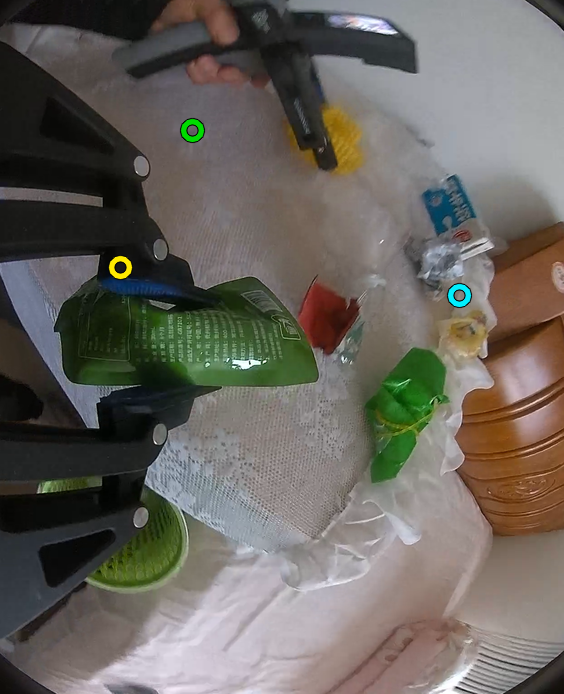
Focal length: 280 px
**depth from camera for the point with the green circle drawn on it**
approximately 174 millimetres

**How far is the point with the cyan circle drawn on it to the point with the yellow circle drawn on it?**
approximately 358 millimetres

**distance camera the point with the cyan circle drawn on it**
approximately 298 millimetres

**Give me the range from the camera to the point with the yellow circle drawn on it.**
approximately 63 millimetres

